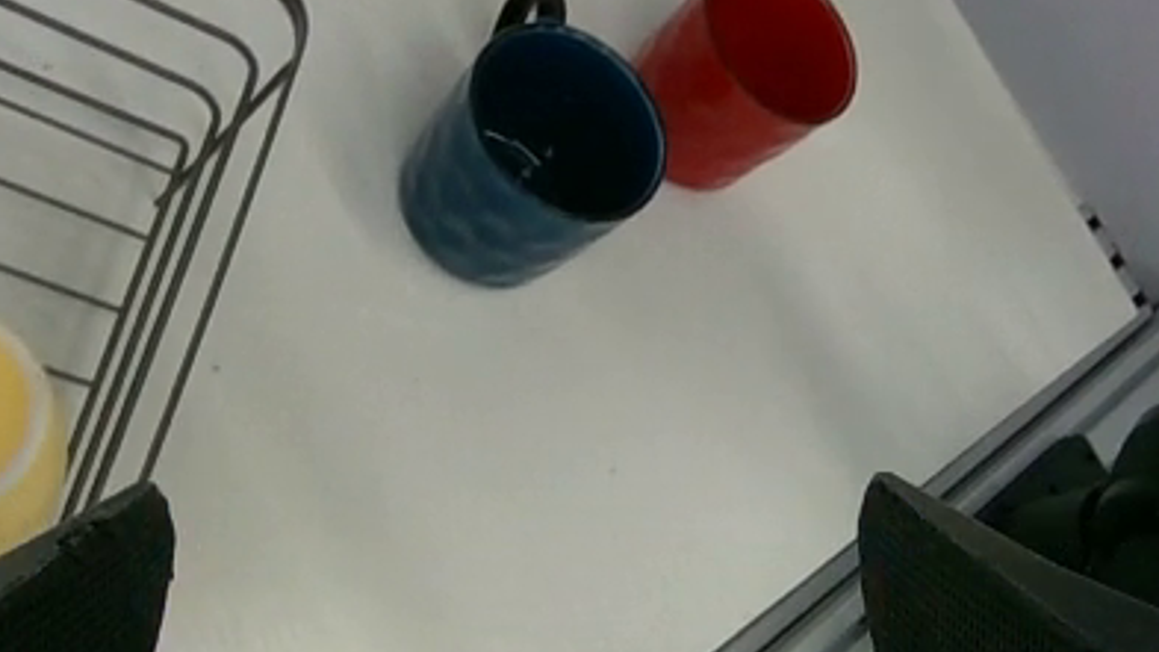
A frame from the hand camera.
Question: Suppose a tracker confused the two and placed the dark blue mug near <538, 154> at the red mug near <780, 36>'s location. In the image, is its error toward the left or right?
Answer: right

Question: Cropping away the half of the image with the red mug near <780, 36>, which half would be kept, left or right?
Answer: left

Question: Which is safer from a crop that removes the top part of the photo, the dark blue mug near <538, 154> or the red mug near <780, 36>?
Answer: the dark blue mug

